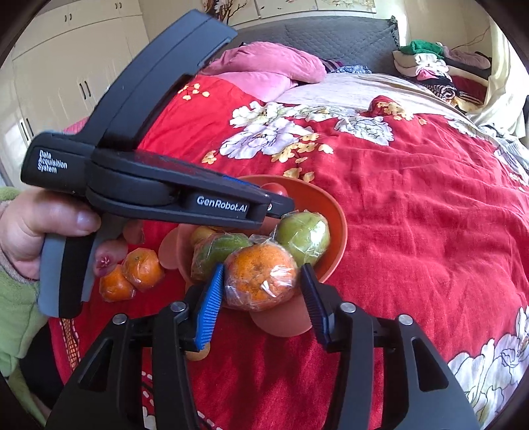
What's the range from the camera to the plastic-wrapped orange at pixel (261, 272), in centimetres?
10.1 centimetres
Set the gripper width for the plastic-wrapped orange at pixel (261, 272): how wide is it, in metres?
0.038 metres
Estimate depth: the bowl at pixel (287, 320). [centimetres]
11.1 centimetres
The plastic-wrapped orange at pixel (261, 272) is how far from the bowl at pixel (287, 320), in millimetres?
39 millimetres
